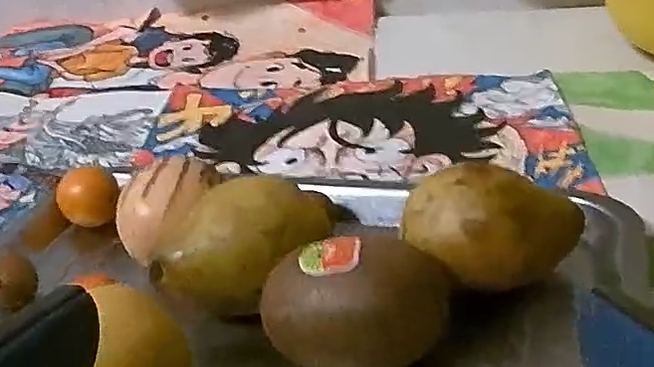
If the potato-like pear located at (488,225) gets towed away from the middle of the image, which side goes last, right or left? -> Left
To protect a centred gripper from the potato-like pear located at (488,225), on which side should a bumper pad go, right or left? -> Right
